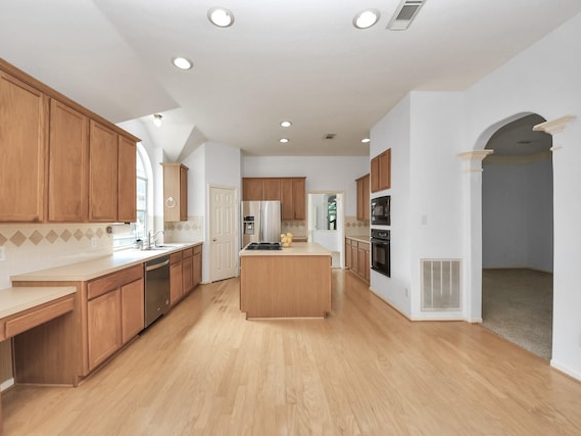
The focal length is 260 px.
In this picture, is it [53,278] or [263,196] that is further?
[263,196]

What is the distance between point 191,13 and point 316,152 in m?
4.54

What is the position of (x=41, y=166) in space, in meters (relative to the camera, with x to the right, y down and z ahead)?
(-1.84, -0.38, 1.84)

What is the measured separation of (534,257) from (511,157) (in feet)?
8.14

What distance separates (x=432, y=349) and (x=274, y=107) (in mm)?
3435

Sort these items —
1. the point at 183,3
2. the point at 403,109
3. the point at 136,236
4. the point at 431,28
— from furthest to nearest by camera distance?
the point at 136,236
the point at 403,109
the point at 431,28
the point at 183,3

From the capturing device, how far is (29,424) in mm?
1589

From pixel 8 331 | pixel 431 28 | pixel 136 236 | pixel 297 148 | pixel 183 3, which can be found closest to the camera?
pixel 8 331

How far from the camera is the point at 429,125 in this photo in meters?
3.38

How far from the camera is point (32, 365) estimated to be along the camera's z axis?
6.43ft

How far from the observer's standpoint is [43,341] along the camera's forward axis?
1.96m

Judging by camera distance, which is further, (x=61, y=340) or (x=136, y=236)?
(x=136, y=236)

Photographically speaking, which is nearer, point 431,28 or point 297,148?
point 431,28

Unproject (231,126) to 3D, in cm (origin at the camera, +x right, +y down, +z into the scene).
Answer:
(-101, -155, 437)

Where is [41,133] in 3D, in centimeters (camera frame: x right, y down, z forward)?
(-183, -62, 184)

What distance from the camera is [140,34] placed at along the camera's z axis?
6.98ft

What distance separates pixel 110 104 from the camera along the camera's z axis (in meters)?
2.93

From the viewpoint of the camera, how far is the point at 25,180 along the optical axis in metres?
1.72

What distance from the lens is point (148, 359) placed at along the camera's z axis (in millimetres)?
2349

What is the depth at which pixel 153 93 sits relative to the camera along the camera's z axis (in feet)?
10.0

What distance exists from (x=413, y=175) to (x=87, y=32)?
3557 mm

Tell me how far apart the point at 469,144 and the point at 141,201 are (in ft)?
16.4

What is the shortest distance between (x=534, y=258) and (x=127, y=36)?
8.86 metres
